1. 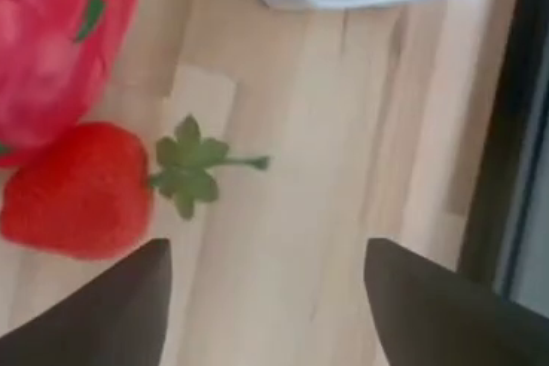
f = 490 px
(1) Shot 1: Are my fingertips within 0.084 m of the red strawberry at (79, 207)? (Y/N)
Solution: Y
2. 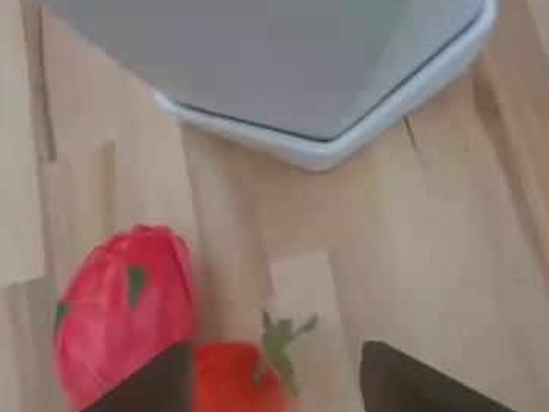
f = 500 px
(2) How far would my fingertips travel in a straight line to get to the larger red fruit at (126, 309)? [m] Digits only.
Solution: 0.066
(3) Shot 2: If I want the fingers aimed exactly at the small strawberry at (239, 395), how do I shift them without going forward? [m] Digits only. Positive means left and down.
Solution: [0.010, 0.035]
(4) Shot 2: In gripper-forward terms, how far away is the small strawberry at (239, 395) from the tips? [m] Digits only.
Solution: 0.036
